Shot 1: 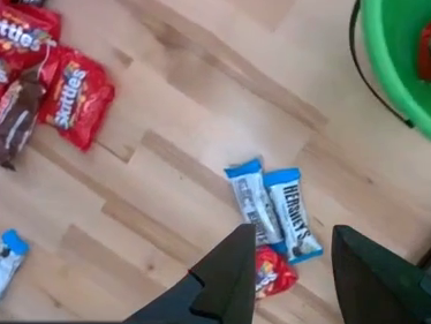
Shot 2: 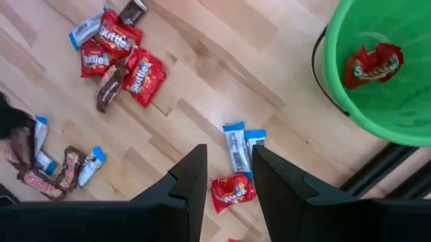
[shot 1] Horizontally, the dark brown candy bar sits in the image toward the left.
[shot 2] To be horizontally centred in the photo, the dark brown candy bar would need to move right.
